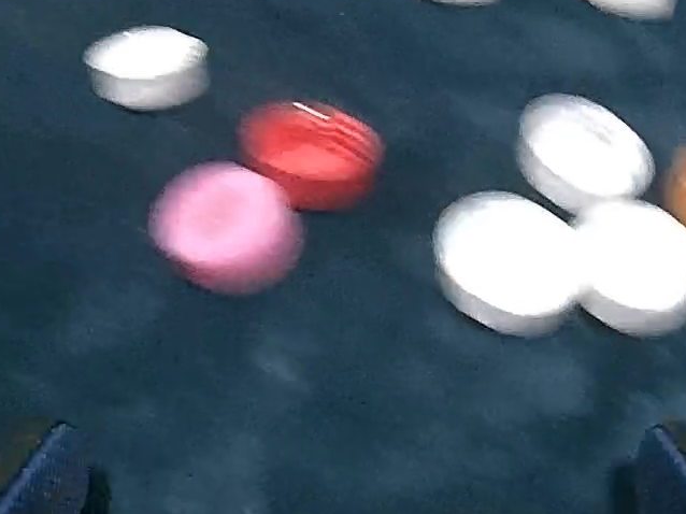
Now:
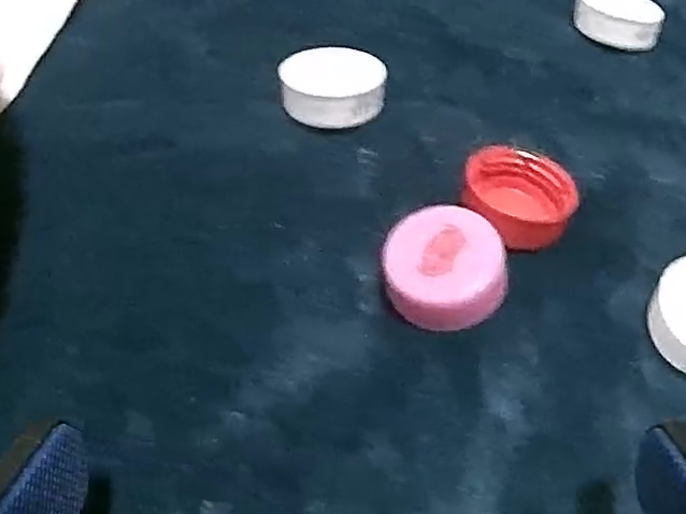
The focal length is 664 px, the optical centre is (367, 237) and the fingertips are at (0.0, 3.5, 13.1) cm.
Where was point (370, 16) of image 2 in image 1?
out of view
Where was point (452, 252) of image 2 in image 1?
[230, 211]
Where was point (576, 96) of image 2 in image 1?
[402, 54]
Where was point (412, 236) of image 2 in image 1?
[188, 198]
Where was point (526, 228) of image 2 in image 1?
[321, 187]
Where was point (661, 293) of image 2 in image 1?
[440, 236]
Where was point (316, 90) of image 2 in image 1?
[129, 73]
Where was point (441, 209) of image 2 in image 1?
[220, 169]
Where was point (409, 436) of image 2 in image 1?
[174, 393]
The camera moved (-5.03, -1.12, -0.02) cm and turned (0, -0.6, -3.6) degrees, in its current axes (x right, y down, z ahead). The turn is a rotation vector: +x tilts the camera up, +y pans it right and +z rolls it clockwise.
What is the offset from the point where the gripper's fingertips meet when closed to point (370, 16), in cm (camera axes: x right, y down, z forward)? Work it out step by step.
Match in image 1: out of view, so can't triangulate
Depth ≈ 22.6 cm
Right of the camera ≈ 0.1 cm
Down from the camera ≈ -7.8 cm
From the fingertips = (right, down, depth) - fingertips = (0.1, -7.8, 22.6) - (0.0, 3.5, 13.1) = (0.1, -11.3, 9.5) cm
Between the fingers? no
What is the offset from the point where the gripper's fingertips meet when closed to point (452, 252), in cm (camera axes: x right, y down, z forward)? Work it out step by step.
Match in image 1: (230, 211)
Lens distortion: small
Without the rotation = (230, 211) rotated by (0, 0.6, 3.6) degrees = (239, 203)
Shift in x = 239 - 452 = -213 px
Pixels from centre = 239 - 367 = -128 px
Depth = (focal length * move right - pixels from centre * move ahead) / shift = (664 * (-5.03) - (-128) * (-0.02)) / (-213) = (-3339.92 - 2.56) / (-213) = -3342.48 / (-213) = 15.7 cm
Right of the camera = (x - centre x) * depth / focal length = (452 - 367) * 15.7 / 664 = 2.0 cm
Down from the camera = (y - centre y) * depth / focal length = (252 - 237) * 15.7 / 664 = 0.4 cm
From the fingertips = (right, down, depth) - fingertips = (2.0, 0.4, 15.7) - (0.0, 3.5, 13.1) = (2.0, -3.1, 2.6) cm
Between the fingers? no
